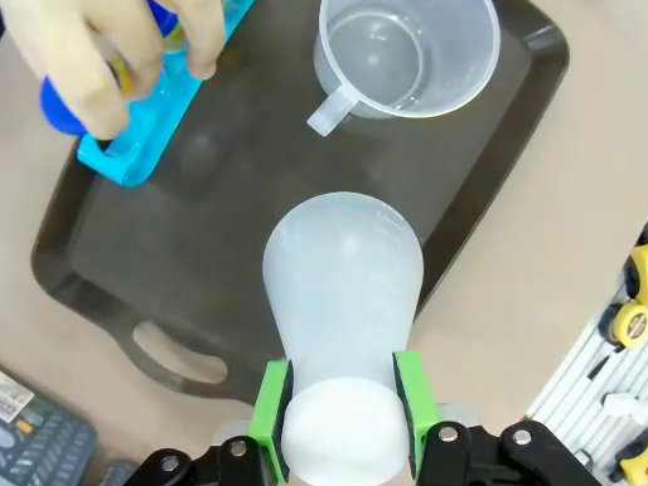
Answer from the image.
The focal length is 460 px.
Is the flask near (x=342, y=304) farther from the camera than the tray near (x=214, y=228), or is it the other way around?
The farther one is the tray.

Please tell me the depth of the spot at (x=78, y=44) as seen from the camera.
Depth: 13.2 cm.

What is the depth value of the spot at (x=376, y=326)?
Depth: 16.2 cm.

